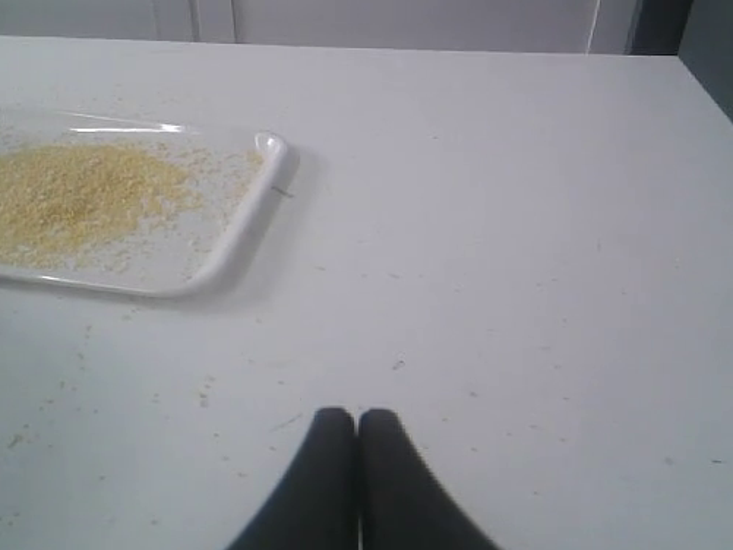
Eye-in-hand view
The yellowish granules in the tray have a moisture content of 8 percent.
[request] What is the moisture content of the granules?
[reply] 8 percent
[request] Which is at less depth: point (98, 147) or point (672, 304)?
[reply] Point (672, 304).
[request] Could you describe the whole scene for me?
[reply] A white tabletop fills most of the view, with small specks and marks scattered over it. On the left, partly out of frame, is a shallow white tray holding a loose pile of yellowish granules. Two dark gripper fingertips poke in from the bottom edge, close together.
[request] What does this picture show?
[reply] It shows a dark two-fingered gripper over a speckled white table, with a white tray of yellowish crumbs or grains at the left.
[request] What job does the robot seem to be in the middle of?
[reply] Possibly handling or scooping the granules, but it's unclear
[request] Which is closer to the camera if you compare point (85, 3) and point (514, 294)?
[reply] Point (514, 294), I think.
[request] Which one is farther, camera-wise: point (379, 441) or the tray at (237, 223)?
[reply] Probably the tray at (237, 223).
